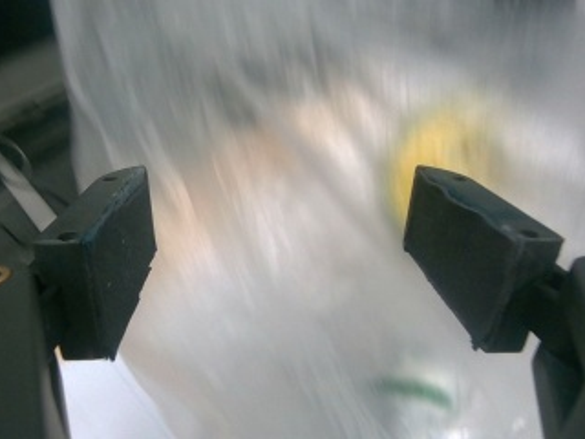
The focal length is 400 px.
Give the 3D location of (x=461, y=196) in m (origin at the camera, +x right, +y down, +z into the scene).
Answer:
(0.039, -0.005, 0.096)

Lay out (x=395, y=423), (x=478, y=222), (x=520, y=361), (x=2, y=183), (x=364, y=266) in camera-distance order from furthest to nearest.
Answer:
1. (x=2, y=183)
2. (x=364, y=266)
3. (x=520, y=361)
4. (x=395, y=423)
5. (x=478, y=222)

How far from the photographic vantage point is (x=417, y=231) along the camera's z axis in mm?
114

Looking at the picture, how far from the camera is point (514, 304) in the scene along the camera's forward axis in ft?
0.268

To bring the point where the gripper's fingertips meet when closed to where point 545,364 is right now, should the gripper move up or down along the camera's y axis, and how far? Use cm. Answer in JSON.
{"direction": "down", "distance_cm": 3.1}

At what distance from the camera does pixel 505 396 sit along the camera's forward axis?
230 millimetres

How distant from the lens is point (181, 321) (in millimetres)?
264

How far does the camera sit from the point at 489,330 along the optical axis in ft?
0.280

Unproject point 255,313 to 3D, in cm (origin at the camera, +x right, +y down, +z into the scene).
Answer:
(-2.6, 6.3, 26.5)

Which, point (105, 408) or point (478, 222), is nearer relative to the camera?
point (478, 222)

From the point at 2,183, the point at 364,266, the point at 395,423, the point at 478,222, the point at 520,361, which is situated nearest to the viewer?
the point at 478,222

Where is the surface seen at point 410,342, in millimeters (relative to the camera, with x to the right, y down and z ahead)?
(72, 76, 249)

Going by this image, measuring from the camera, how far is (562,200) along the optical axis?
12.48 inches

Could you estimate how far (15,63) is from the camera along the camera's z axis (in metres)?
1.212

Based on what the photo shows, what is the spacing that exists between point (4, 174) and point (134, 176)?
1523 mm

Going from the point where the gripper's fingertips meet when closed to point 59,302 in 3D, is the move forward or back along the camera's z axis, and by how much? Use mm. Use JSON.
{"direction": "back", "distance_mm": 36}

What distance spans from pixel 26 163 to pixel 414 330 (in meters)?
1.512

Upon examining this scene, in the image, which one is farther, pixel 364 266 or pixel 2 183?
pixel 2 183

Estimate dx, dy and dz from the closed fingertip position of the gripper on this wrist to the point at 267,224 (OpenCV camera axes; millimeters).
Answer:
(-16, 8, 206)

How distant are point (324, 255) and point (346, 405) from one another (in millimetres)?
103

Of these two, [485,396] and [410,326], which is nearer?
[485,396]

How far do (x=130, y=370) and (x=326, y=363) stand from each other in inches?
4.88

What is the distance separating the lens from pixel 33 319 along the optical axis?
6.0 cm

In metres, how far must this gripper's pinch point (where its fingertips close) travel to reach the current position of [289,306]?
0.172

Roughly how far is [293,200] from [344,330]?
0.385 ft

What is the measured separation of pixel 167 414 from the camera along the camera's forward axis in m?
0.228
